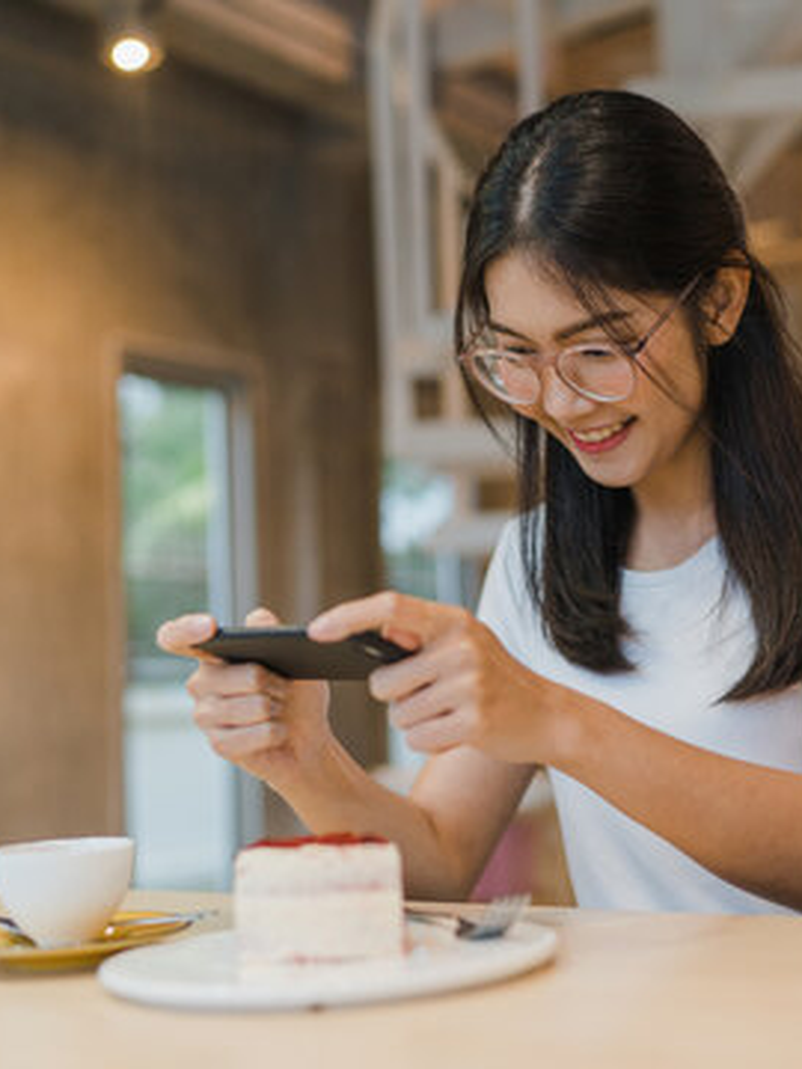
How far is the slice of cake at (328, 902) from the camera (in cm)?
83.7
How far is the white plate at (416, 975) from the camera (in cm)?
79.7
